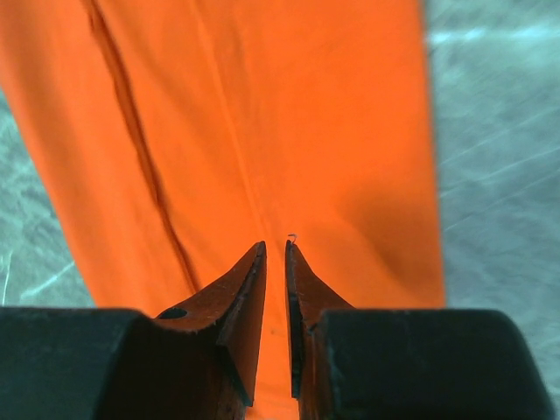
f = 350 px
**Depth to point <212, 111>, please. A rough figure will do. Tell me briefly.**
Approximately 19 centimeters.

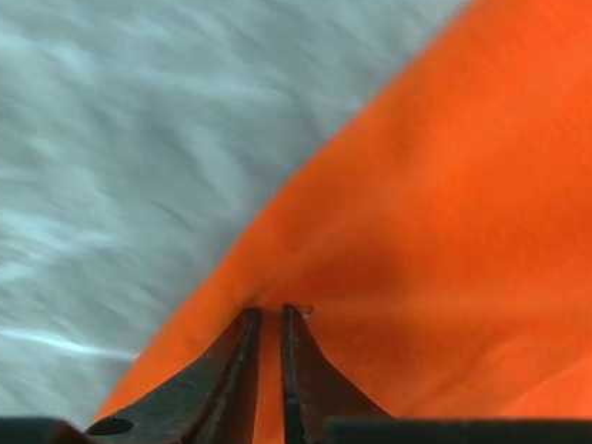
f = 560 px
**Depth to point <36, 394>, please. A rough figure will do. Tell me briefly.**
Approximately 16 centimeters.

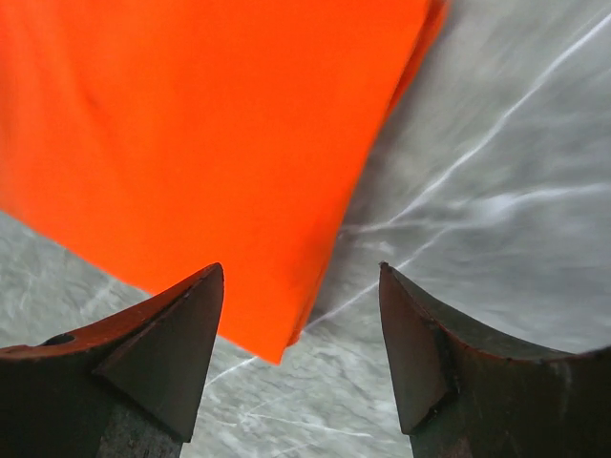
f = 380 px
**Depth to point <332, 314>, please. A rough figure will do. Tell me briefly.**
Approximately 22 centimeters.

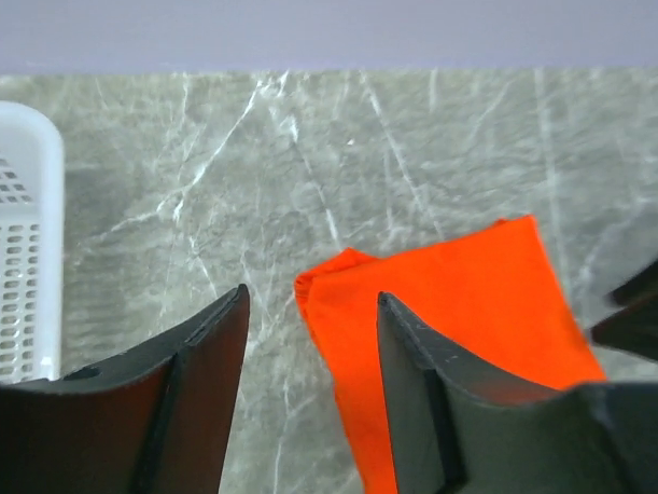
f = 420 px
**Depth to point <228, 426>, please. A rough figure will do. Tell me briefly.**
Approximately 12 centimeters.

